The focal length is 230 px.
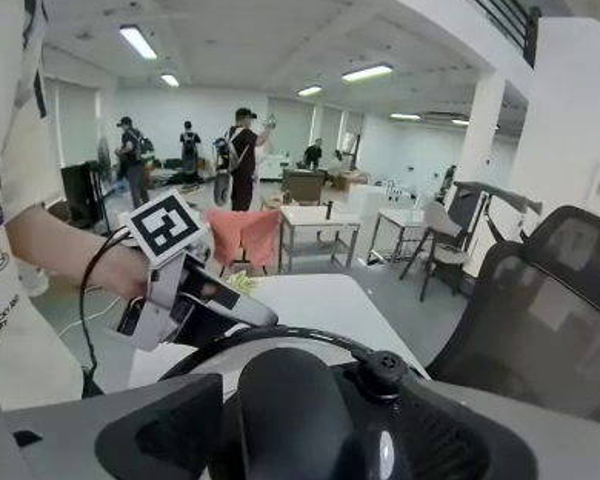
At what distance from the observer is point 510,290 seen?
17.79 inches

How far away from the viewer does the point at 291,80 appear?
4872 mm

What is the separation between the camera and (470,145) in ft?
7.611

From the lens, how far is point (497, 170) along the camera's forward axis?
12.837 ft

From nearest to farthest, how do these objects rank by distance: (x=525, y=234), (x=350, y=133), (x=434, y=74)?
(x=525, y=234) → (x=434, y=74) → (x=350, y=133)

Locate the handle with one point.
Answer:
(300, 474)

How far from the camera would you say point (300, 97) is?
5702 mm

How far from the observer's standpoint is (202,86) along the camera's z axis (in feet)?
16.772

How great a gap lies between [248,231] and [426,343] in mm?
1636

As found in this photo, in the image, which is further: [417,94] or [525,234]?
[417,94]

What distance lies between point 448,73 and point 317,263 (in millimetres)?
3683

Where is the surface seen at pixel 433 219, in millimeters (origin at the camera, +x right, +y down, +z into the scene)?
(1192, -204, 1922)

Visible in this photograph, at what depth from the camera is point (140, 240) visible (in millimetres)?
198

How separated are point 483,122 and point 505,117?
2.388 metres

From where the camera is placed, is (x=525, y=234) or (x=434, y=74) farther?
(x=434, y=74)

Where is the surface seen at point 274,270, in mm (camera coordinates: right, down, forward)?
(-252, 296, 2280)

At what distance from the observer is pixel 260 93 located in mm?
5718

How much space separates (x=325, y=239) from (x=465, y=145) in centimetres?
208.1
